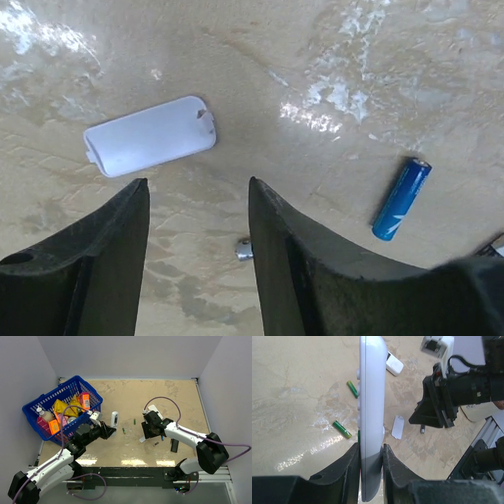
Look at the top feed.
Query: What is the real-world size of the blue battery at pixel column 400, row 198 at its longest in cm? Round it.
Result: 4 cm.
